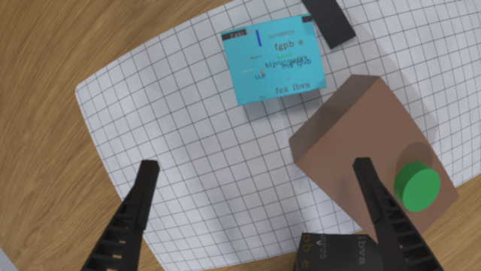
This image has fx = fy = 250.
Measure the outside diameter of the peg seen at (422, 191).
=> 4 cm
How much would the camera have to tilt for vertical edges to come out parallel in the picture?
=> 74 degrees
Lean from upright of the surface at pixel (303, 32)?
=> 90 degrees
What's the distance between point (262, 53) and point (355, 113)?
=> 9 cm
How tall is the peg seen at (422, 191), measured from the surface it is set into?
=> 2 cm
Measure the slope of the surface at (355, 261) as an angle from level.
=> 55 degrees
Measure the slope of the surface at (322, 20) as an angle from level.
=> 1 degree
